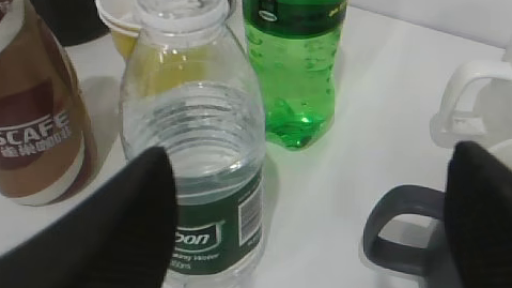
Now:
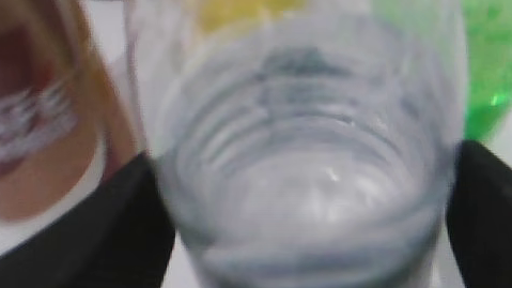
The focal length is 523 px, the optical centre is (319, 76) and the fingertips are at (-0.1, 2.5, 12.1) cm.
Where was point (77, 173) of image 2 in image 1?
[69, 163]
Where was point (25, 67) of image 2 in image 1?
[50, 101]
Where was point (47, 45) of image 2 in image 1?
[61, 89]
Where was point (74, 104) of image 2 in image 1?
[71, 121]
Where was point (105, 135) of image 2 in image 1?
[84, 140]
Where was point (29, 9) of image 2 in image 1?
[51, 69]
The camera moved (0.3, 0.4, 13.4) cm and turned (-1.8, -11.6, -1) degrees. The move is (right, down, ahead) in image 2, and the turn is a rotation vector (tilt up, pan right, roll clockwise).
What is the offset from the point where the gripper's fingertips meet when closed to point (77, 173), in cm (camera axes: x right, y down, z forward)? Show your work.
In image 1: (69, 163)
Lens distortion: small
With the camera's turn undone = (69, 163) rotated by (1.8, 11.6, 1) degrees = (189, 137)
Parallax in x = 189 - 77 = 112 px
Pixels from centre = 189 - 319 = -130 px
Depth = (focal length × move right - pixels from centre × move ahead) / parallax = (523 × 0.3 - (-130) × 13.4) / 112 = (156.9 - (-1742)) / 112 = 1898.9 / 112 = 17.0 cm
Right of the camera = (x - centre x) × depth / focal length = (77 - 319) × 17.0 / 523 = -7.9 cm
Down from the camera = (y - centre y) × depth / focal length = (173 - 76) × 17.0 / 523 = 3.2 cm
From the fingertips = (right, down, depth) - fingertips = (-7.9, 3.2, 17.0) - (-0.1, 2.5, 12.1) = (-7.8, 0.7, 4.9) cm
Between the fingers? no
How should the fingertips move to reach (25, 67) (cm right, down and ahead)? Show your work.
In image 1: (50, 101)
Lens distortion: small
With the camera's turn undone = (50, 101) rotated by (1.8, 11.6, 1) degrees = (173, 80)
Parallax in x = 173 - 25 = 148 px
Pixels from centre = 173 - 319 = -146 px
Depth = (focal length × move right - pixels from centre × move ahead) / parallax = (523 × 0.3 - (-146) × 13.4) / 148 = (156.9 - (-1956.4)) / 148 = 2113.3 / 148 = 14.3 cm
Right of the camera = (x - centre x) × depth / focal length = (25 - 319) × 14.3 / 523 = -8.0 cm
Down from the camera = (y - centre y) × depth / focal length = (67 - 76) × 14.3 / 523 = -0.2 cm
From the fingertips = (right, down, depth) - fingertips = (-8.0, -0.2, 14.3) - (-0.1, 2.5, 12.1) = (-7.9, -2.7, 2.2) cm
Between the fingers? no
